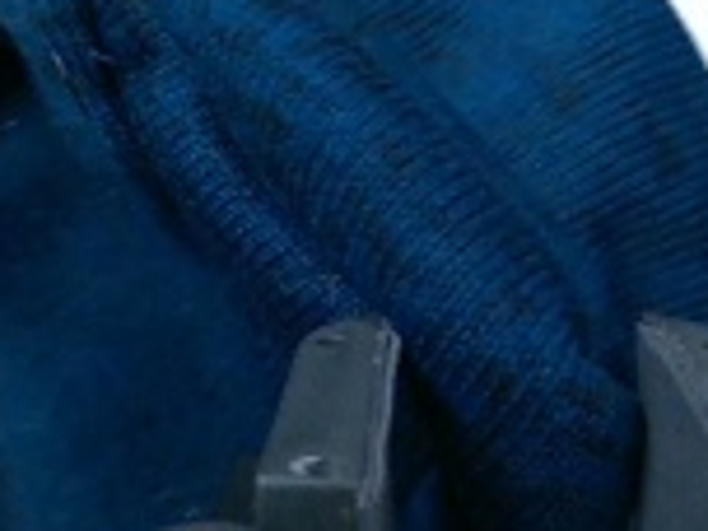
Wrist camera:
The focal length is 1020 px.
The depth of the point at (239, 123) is 0.111 metres.
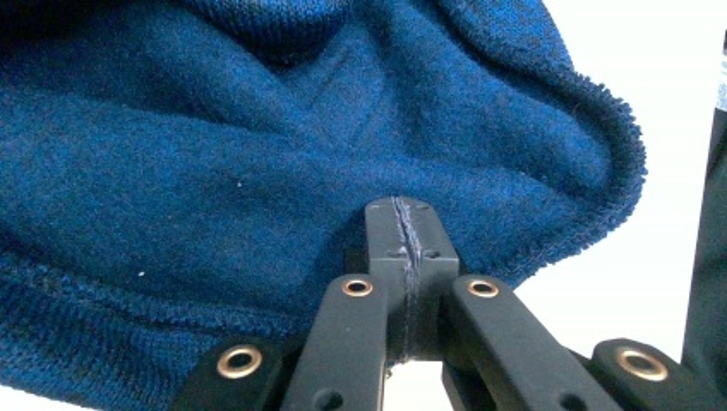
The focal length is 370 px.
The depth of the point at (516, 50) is 0.123 metres.
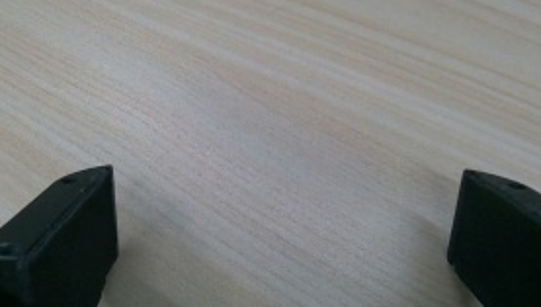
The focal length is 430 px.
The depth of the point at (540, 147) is 0.124 metres.
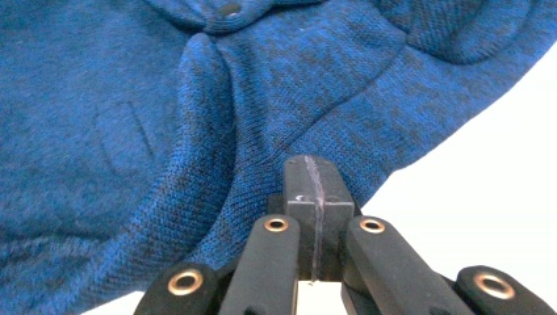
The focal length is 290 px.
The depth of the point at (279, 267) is 0.058 metres.
